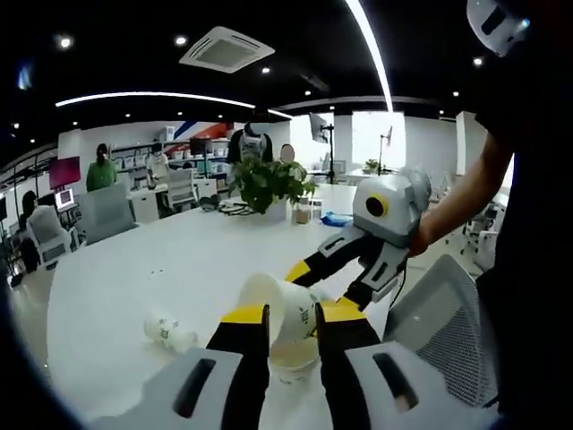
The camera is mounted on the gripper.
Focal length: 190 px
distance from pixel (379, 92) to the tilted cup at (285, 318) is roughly 5.29 metres
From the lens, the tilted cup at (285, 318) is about 0.12 metres away.
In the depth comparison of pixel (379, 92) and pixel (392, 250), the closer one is pixel (392, 250).
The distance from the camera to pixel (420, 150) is 4.24 metres.
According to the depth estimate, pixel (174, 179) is 2.55 metres from the camera.
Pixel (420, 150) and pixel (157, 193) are 6.26 metres apart.
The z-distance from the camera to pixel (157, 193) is 2.50 metres.
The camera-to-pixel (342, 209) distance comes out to 1.07 metres.
